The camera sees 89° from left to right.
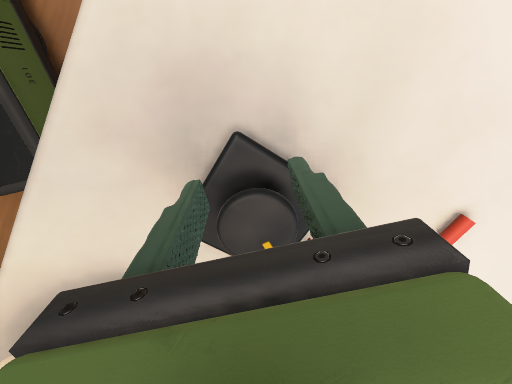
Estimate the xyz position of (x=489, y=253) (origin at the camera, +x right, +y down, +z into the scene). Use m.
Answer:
(0.238, 0.063, 0.264)

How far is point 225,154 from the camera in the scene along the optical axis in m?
0.201

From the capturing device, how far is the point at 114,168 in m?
0.212

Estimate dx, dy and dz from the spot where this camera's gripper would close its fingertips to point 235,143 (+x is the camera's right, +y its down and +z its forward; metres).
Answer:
(-0.009, -0.031, 0.012)

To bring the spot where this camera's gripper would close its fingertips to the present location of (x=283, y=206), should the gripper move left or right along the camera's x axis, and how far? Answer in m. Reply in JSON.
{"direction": "right", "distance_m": 0.027}

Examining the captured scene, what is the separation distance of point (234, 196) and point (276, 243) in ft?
0.167

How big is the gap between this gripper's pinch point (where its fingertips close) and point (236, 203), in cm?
1.7

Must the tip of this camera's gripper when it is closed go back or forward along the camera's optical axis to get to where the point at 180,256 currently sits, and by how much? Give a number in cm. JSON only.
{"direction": "back", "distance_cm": 6.8}

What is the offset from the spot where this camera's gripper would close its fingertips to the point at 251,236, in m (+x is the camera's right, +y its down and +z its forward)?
(0.003, 0.040, 0.016)

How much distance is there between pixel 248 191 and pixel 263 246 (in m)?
0.047

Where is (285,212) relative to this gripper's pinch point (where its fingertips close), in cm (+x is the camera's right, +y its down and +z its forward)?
(2.8, 2.1, 0.8)

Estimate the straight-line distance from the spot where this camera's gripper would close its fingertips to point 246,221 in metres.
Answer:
0.030

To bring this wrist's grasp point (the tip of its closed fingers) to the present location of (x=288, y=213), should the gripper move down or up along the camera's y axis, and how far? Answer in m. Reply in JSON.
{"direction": "down", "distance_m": 0.022}

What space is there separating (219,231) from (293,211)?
5.8 centimetres

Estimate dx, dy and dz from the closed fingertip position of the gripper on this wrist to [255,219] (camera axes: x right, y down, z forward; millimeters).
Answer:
(6, 26, 10)

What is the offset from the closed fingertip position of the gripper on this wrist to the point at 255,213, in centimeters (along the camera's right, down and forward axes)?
(0.6, 2.2, 0.8)

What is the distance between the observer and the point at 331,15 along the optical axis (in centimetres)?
17.4

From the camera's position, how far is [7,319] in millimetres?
276

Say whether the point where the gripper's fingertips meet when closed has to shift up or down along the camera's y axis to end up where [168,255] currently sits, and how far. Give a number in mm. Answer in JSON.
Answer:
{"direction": "down", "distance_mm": 32}

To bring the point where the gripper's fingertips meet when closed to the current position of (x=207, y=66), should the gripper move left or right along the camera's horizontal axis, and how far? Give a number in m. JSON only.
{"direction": "left", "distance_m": 0.028}
